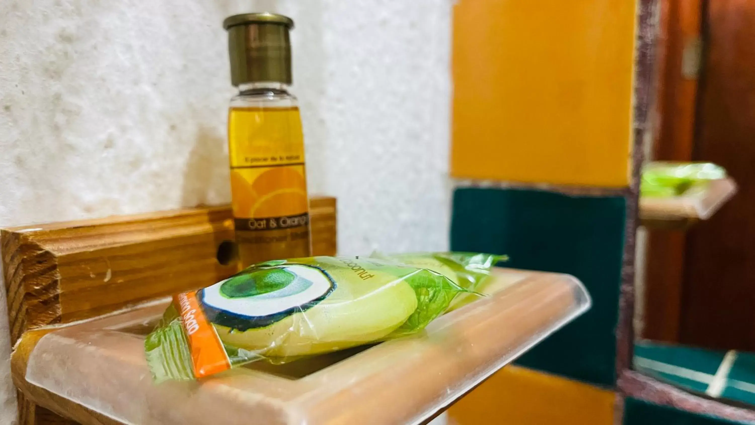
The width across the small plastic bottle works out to 3 cm.
